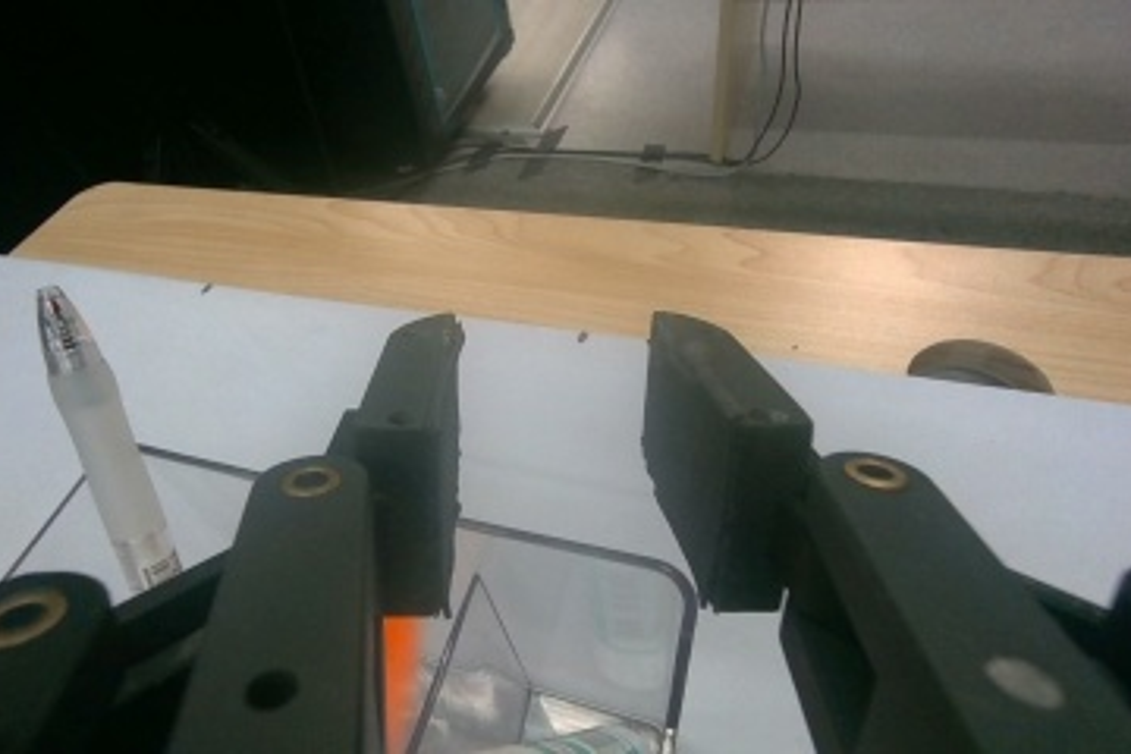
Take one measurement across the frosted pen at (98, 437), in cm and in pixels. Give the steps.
True span ≈ 1.1 cm
Edges: (75, 446), (128, 426)
Span in pixels = √((128 - 75)² + (446 - 426)²) = 57 px
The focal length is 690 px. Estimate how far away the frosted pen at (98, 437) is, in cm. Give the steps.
Depth = focal length × true span / span in pixels = 690 × 1.1 / 57 = 13.3 cm
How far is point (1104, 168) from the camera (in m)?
1.28
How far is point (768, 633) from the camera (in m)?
0.20
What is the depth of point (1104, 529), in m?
0.20
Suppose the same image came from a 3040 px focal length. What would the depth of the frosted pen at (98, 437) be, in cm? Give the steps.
Depth = focal length × true span / span in pixels = 3040 × 1.1 / 57 = 58.7 cm
